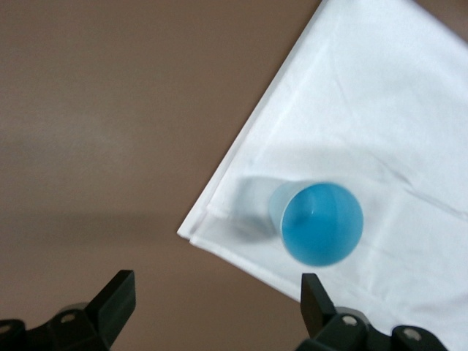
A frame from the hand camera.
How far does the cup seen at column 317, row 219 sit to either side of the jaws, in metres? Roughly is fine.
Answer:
Right 0.10 m
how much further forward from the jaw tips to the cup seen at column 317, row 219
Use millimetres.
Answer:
156 mm
